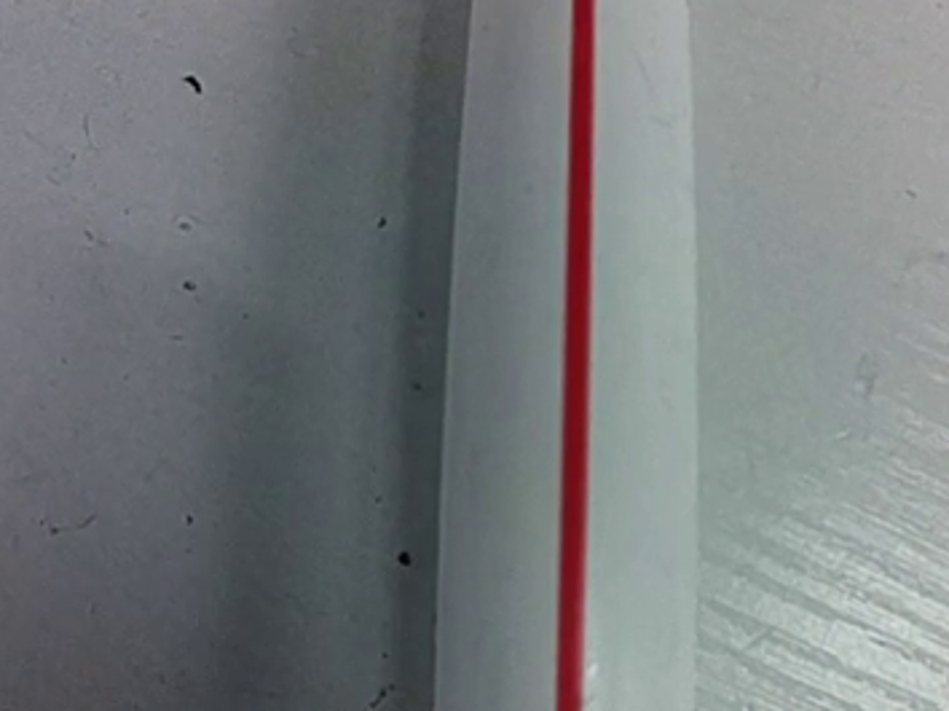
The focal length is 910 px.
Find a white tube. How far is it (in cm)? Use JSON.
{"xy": [510, 382], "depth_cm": 9.2}
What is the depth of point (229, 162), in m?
0.109
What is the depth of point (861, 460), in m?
0.103
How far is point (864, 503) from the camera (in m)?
0.102
